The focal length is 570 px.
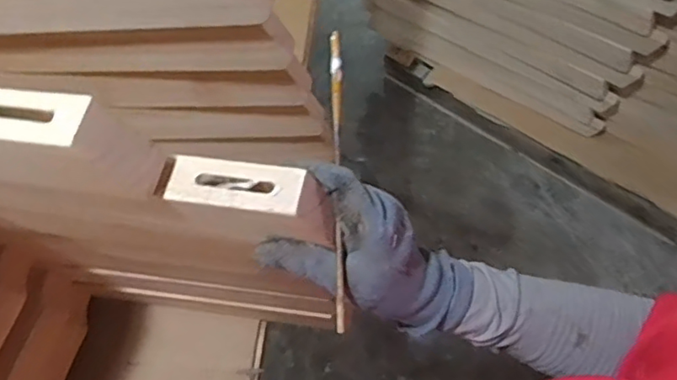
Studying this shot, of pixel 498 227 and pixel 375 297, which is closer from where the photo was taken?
pixel 375 297

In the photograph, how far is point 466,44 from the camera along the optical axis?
1595mm

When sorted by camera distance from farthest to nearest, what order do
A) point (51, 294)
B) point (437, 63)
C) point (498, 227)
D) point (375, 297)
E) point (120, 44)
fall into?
point (437, 63) > point (498, 227) > point (51, 294) > point (120, 44) > point (375, 297)

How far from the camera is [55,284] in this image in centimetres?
62.4

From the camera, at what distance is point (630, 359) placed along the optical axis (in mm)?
375

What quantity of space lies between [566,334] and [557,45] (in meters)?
1.155

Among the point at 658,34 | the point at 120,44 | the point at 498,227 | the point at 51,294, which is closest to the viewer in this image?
the point at 120,44

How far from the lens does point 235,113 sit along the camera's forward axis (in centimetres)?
61.6

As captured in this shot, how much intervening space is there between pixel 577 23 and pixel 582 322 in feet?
3.584

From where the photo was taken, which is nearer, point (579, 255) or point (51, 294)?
point (51, 294)

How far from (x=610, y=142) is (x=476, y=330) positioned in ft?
4.473

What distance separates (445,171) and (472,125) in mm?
167

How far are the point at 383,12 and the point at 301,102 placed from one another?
1.201 m

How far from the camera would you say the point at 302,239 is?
1.161ft

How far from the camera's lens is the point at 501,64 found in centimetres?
157.5

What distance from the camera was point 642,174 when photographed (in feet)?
5.252

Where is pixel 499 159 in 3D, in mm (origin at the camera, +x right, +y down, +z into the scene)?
(486, -93, 1720)

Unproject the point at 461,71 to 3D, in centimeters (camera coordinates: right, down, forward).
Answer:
(36.4, -34.9, 168.4)

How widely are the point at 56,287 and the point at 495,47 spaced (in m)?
1.260

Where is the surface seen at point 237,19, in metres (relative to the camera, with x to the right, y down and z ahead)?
(-0.084, -0.141, 0.474)

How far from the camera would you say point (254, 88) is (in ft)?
1.880

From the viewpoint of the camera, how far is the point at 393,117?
1.837 metres

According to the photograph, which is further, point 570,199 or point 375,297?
point 570,199
